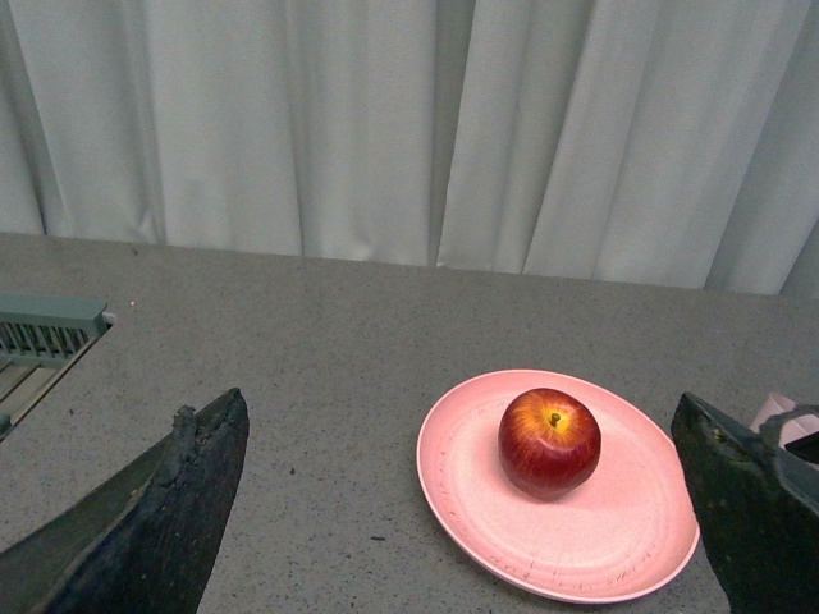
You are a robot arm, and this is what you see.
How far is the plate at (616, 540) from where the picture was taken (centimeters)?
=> approximately 38.6 cm
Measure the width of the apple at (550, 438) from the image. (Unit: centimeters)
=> approximately 7.7 cm
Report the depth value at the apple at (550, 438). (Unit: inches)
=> approximately 15.0 in
